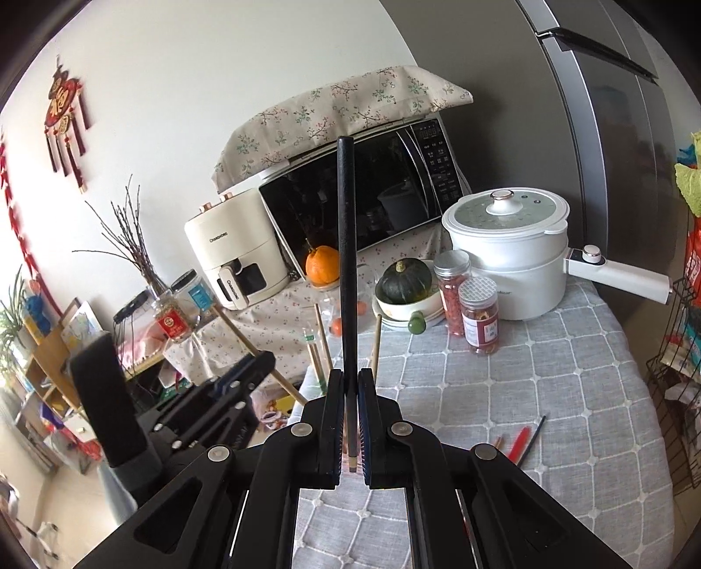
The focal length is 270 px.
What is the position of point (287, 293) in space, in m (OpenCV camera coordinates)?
(-0.171, -0.038, 0.697)

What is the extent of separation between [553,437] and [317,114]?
67.2cm

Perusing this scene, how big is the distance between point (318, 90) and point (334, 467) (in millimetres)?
610

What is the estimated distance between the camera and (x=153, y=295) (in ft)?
2.724

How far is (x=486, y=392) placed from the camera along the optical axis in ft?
1.123

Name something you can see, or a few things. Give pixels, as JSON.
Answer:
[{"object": "black chopstick", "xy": [346, 245]}]

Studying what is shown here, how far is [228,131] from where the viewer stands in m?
0.677

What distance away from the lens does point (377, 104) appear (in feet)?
1.463

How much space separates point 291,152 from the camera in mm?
463

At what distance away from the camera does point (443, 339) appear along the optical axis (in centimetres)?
46.2

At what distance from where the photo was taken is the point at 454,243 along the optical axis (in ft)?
1.376

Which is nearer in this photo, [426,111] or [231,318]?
[426,111]

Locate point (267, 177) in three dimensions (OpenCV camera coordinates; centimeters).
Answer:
(-18.3, -28.2, 51.2)

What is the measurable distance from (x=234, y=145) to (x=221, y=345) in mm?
532

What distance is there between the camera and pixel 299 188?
0.530 metres

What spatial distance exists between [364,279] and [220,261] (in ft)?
1.215

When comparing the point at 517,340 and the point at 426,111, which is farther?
the point at 426,111

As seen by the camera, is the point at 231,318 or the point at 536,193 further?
the point at 231,318
